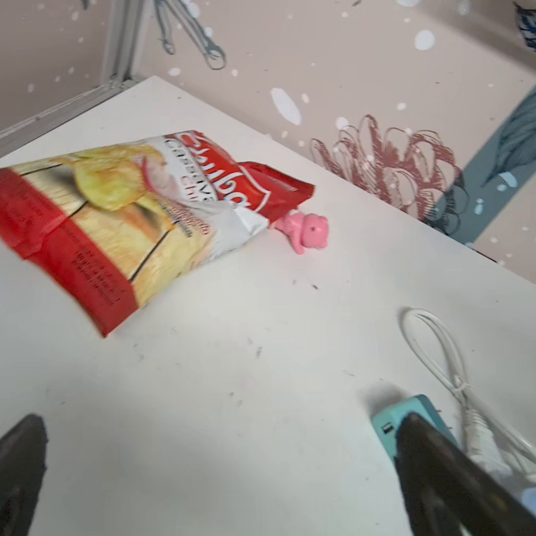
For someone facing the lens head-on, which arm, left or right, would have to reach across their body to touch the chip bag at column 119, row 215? left
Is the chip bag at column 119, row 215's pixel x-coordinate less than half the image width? yes
